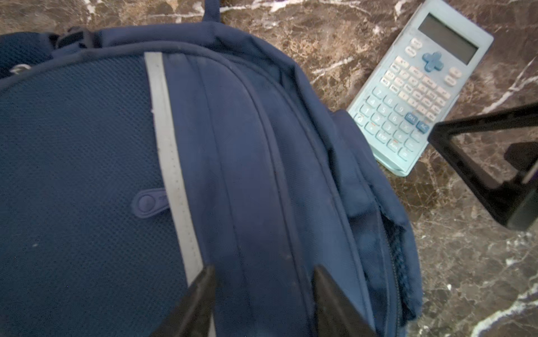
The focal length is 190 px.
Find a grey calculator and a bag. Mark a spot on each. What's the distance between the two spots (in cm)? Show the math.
Grey calculator: at (408, 95), depth ~ 18.7 cm
Bag: at (281, 198), depth ~ 9.0 cm
Difference across the image ~ 15.9 cm
Depth difference = 18.7 - 9.0 = 9.7 cm
Distance = sqrt(difference across the image**2 + depth difference**2) = sqrt(15.9**2 + 9.7**2) = 18.6 cm
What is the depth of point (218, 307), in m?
0.076
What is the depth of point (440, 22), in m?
0.194
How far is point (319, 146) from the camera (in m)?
0.123
